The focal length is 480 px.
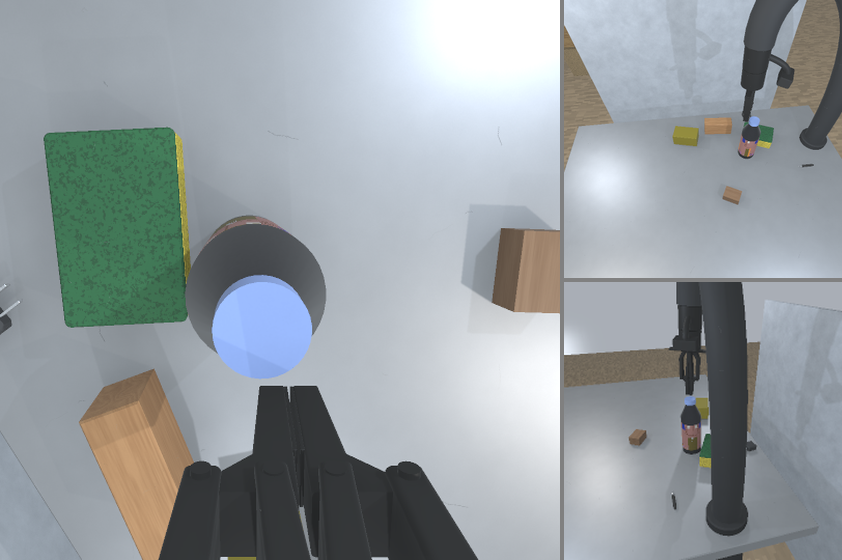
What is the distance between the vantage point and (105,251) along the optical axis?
260mm

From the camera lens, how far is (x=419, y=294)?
0.322 m

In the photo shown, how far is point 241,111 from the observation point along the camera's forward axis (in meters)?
0.293

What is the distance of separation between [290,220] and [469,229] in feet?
0.375

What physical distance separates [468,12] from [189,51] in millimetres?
167

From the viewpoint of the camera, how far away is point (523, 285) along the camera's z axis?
0.983 ft

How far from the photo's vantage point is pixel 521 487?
35.3cm

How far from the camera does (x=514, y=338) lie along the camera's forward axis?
333 millimetres

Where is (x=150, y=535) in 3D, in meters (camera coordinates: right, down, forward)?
(-0.076, 0.149, 0.277)

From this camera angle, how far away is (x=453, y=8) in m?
0.294

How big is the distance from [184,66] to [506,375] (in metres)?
0.290

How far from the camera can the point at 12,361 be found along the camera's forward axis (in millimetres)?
306

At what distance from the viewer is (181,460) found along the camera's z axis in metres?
0.300

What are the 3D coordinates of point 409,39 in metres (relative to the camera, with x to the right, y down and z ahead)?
(0.077, -0.144, 0.295)

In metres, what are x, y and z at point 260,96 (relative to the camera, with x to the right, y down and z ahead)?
(-0.012, -0.111, 0.292)
